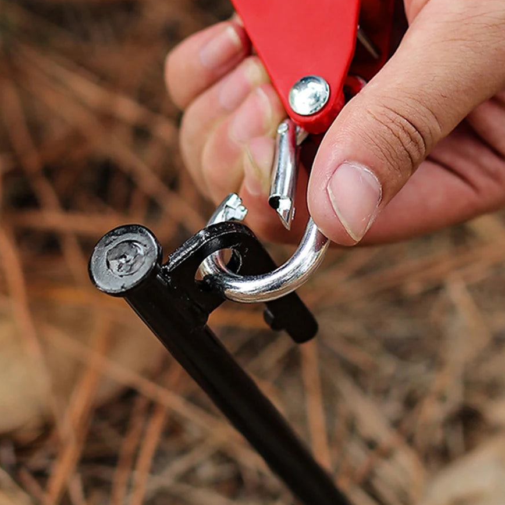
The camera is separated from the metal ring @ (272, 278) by 265 millimeters.
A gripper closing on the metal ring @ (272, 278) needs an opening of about 30 millimeters.
